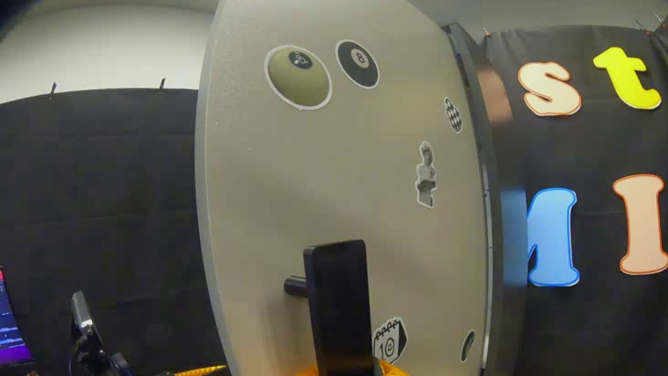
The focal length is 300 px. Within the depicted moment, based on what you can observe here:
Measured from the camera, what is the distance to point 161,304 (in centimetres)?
63.1

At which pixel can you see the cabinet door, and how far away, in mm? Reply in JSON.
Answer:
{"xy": [332, 182], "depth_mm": 152}

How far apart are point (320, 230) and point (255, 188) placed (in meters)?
0.041

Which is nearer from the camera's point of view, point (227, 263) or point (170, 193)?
point (227, 263)

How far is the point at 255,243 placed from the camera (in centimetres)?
11.4

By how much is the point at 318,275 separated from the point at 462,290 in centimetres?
23.1

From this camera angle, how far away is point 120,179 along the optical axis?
2.092 ft

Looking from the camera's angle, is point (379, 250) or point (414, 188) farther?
point (414, 188)

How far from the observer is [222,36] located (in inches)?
4.64

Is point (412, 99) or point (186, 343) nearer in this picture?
point (412, 99)

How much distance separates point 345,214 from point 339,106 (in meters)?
0.074

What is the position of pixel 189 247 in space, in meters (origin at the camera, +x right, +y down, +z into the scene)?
(-0.407, 0.170, 0.726)

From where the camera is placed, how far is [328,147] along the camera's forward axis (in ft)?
0.512

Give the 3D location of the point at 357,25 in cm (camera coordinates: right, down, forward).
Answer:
(1.6, -15.6, 20.6)

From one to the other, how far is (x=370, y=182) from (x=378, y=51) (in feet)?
0.446

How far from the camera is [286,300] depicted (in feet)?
0.382

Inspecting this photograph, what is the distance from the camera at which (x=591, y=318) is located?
0.475m

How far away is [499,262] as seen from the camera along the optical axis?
0.312 m
